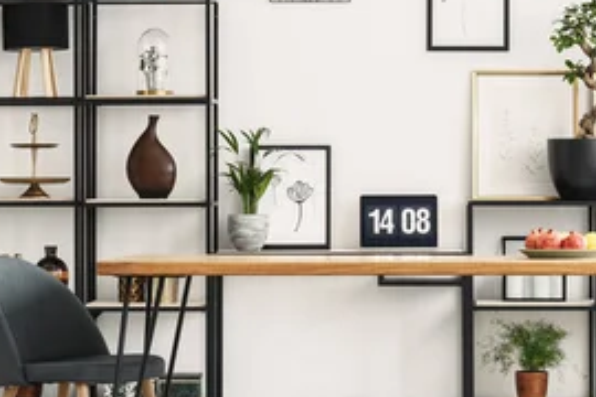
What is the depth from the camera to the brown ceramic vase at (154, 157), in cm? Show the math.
Edge pixels: (152, 114), (152, 199)
Real size across the line of sight ≈ 35.3 cm
Size in the image = 199 - 114 = 85 px
Focal length ≈ 1500 px
Distance from the camera = focal length · real size / size in the image = 1500 · 35.3 / 85 = 622.9 cm
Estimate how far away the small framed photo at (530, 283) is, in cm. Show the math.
Edge pixels: (522, 234), (522, 301)
Real size across the line of sight ≈ 28.0 cm
Size in the image = 301 - 234 = 67 px
Distance from the camera = focal length · real size / size in the image = 1500 · 28.0 / 67 = 626.9 cm
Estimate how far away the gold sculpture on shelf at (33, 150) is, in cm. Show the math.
Edge pixels: (29, 118), (70, 179)
Real size across the line of sight ≈ 31.2 cm
Size in the image = √((70 - 29)² + (179 - 118)²) = 73 px
Distance from the camera = focal length · real size / size in the image = 1500 · 31.2 / 73 = 641.1 cm
